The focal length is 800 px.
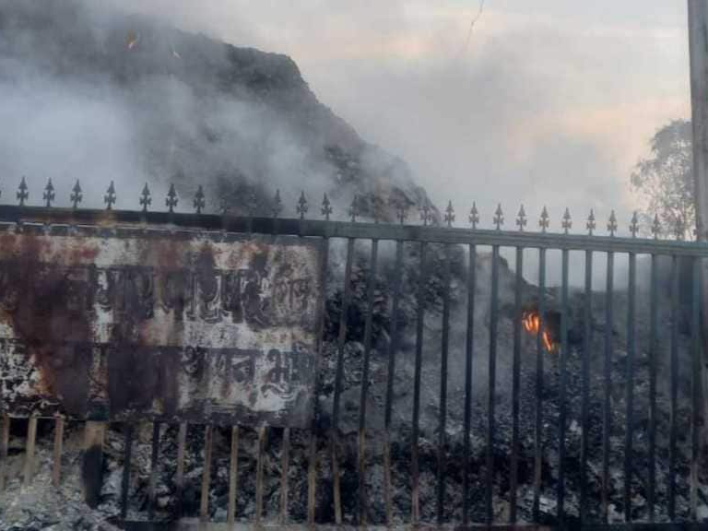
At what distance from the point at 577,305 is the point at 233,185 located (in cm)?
476

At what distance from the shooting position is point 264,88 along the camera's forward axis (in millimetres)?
12742

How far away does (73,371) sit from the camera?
4.87 metres

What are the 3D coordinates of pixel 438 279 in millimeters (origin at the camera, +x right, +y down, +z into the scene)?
(1045, 177, 9903)

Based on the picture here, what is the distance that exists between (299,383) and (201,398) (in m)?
0.61

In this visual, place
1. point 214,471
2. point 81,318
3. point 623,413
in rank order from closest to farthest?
1. point 81,318
2. point 214,471
3. point 623,413

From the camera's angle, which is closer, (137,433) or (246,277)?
(246,277)

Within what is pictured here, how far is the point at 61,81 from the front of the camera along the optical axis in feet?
37.1

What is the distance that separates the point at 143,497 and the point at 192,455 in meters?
0.55

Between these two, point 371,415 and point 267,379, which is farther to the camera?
point 371,415

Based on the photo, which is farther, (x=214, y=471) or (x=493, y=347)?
(x=214, y=471)

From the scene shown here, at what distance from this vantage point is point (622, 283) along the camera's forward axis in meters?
11.3

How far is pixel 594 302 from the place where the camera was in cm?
1026

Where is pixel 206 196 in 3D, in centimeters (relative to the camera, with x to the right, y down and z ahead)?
(-193, -90, 1045)

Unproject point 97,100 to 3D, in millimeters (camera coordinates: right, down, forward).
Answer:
(-3662, -2347, 11333)

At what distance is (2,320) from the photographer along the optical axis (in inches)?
192

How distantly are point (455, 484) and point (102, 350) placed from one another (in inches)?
157

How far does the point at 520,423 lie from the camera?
8.16 meters

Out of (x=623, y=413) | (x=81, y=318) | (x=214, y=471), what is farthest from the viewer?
(x=623, y=413)

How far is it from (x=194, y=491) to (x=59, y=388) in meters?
2.49

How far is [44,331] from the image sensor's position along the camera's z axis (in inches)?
192

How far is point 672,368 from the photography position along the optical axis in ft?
17.6

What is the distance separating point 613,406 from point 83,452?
5.91 meters
